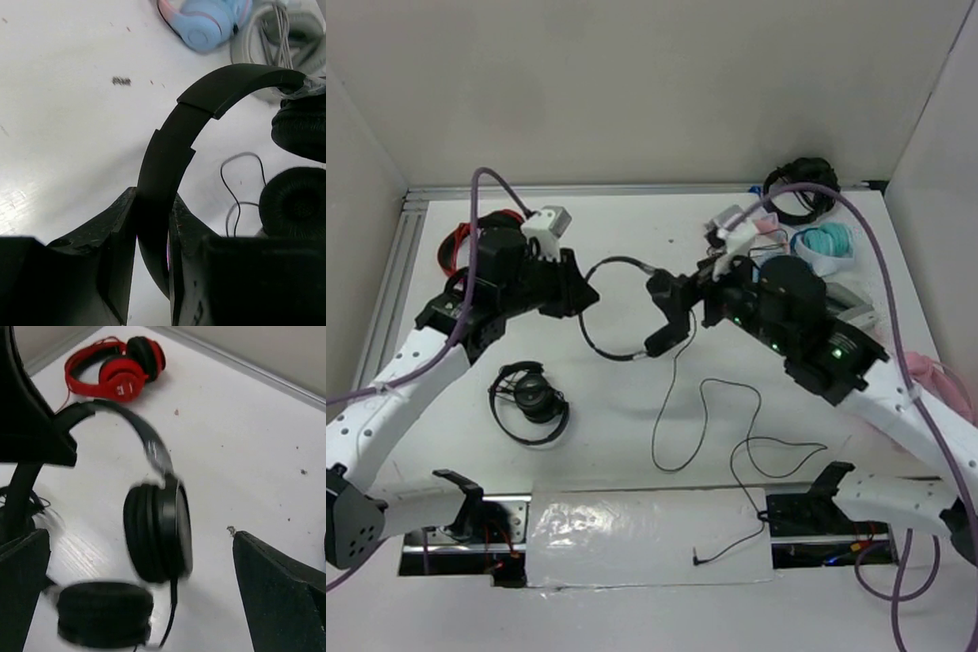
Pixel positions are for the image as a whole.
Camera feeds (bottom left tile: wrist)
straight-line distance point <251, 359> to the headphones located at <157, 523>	62.9 cm
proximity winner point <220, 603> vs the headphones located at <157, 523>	the headphones located at <157, 523>
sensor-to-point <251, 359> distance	70.2 cm
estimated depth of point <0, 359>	20.8 cm
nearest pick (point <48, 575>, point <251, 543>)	point <251, 543>
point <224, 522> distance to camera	50.0 cm
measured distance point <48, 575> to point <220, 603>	25.2 cm
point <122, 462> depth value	56.7 cm
